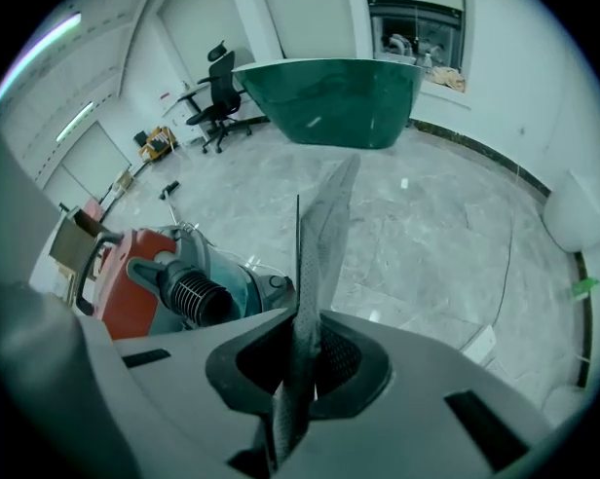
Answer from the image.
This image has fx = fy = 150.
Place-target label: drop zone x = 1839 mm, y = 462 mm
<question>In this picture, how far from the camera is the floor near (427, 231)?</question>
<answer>482 mm</answer>
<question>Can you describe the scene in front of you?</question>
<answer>You are in a bright room with white walls and a shiny, pale tiled floor, and a thin, flat grey item stands up between the jaws of the gripper. A large green tub-shaped object stands across the room, with a black office chair beside it. Nearby on the left is a red and grey machine with a black ribbed part.</answer>
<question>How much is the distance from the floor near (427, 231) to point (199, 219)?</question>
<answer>1190 mm</answer>
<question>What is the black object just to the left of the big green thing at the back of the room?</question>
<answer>An office chair</answer>
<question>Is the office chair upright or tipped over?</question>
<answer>The office chair is upright.</answer>
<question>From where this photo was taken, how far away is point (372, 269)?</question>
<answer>467 mm</answer>
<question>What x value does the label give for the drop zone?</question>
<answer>The label gives an x value of 1839 mm.</answer>
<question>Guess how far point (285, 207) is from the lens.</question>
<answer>690 mm</answer>
